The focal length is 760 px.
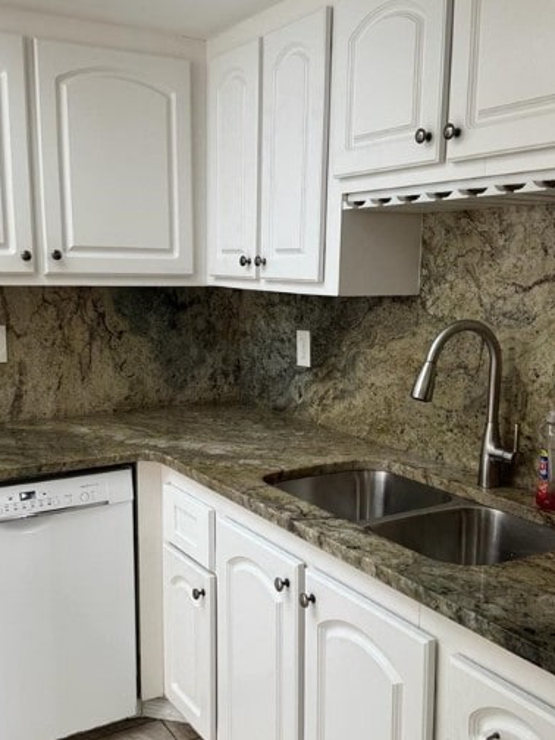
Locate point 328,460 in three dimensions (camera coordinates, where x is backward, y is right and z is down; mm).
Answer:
(-2091, 140, 250)

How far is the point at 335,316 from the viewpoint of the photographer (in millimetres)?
2440

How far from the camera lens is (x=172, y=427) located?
2.50 m

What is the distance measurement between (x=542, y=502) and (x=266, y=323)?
1363 millimetres

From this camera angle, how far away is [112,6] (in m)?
2.14

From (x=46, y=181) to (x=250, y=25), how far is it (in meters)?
0.74

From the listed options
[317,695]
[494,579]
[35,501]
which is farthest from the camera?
[35,501]

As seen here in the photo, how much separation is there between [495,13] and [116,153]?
4.13 feet

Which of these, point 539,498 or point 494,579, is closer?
point 494,579

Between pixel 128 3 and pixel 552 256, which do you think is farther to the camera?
pixel 128 3

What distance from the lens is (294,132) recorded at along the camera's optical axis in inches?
80.3

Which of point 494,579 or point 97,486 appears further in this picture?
point 97,486

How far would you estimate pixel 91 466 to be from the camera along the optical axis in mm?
2111

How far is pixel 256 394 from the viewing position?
2894mm

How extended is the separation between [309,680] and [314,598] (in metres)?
0.20

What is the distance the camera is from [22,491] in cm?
203

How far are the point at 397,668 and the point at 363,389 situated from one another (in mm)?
1111

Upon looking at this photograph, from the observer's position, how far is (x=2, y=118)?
7.13ft

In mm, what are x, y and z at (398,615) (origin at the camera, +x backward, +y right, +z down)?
(-1346, 217, 442)

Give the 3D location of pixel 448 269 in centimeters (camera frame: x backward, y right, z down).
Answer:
(-203, 45, -26)

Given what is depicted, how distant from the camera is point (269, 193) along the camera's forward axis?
217cm

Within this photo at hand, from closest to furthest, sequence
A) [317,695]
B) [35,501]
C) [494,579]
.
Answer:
[494,579] < [317,695] < [35,501]

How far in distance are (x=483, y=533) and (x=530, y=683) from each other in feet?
2.22
